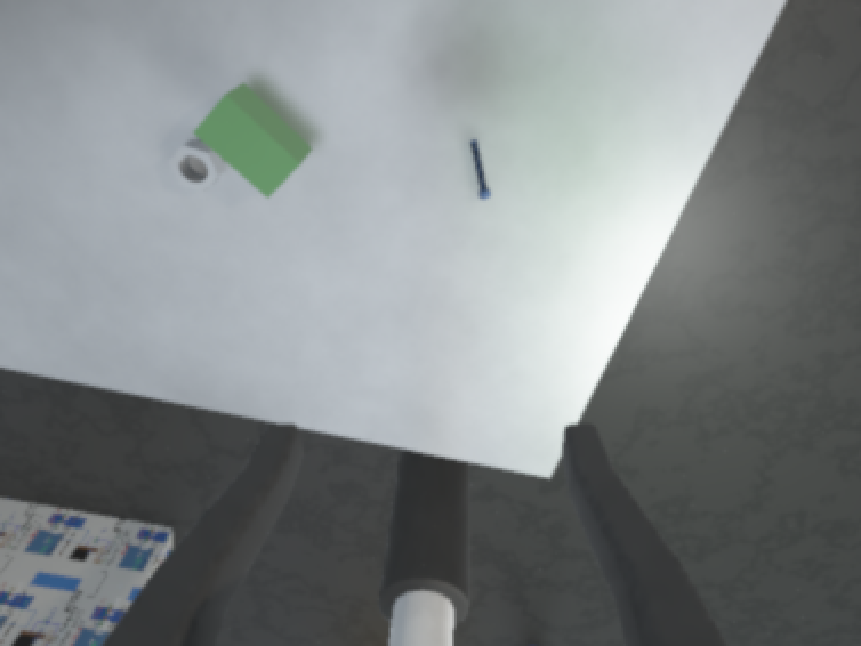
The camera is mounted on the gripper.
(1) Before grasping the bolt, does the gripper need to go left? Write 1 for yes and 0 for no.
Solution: 0
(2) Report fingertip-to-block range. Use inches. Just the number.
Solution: 9.3
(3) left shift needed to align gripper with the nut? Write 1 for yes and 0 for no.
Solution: 1
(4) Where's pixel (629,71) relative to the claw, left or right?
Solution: right
